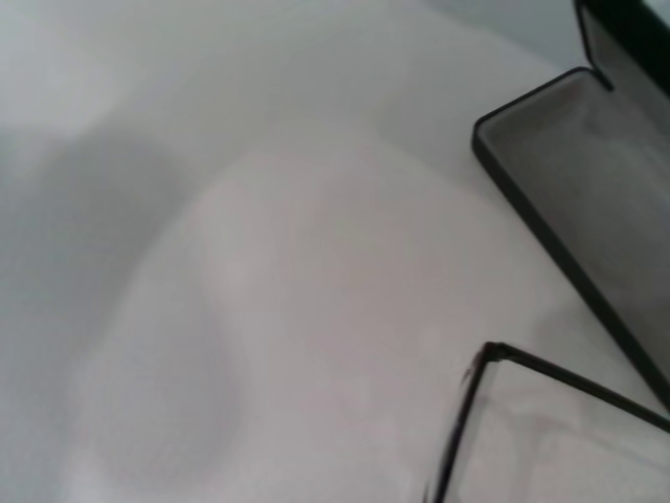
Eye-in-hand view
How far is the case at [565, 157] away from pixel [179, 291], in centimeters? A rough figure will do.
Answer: 17
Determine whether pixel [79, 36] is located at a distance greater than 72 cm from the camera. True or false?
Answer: False
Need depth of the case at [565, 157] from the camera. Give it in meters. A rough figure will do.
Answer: 0.27
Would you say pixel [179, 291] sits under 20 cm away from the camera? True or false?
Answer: False
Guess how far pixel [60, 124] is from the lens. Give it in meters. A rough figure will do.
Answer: 0.30
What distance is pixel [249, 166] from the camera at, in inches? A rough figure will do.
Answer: 11
